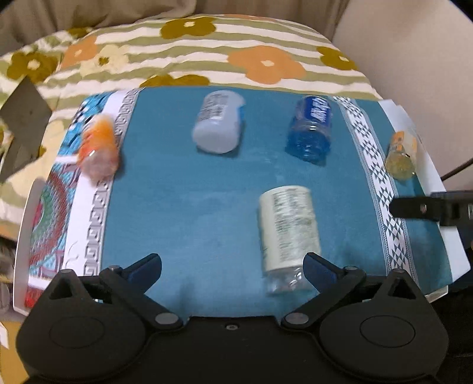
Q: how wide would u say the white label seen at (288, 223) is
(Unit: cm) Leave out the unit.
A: 5.7
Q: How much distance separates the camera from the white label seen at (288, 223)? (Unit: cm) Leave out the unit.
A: 20.6
